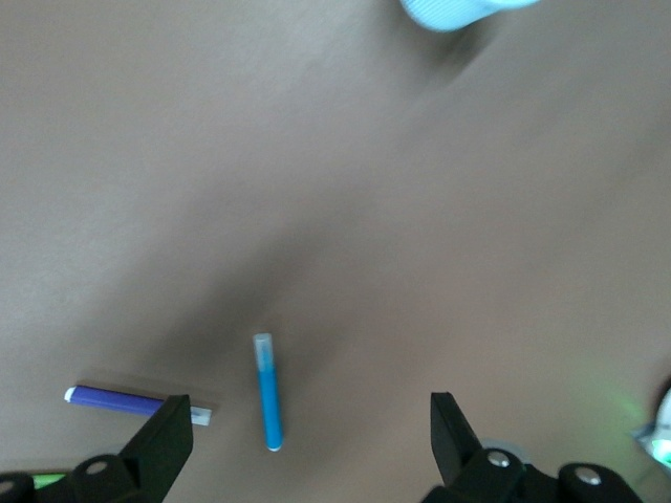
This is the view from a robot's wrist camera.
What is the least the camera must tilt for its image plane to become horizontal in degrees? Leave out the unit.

19

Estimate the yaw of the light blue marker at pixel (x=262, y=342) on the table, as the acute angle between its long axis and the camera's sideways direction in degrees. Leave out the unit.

88

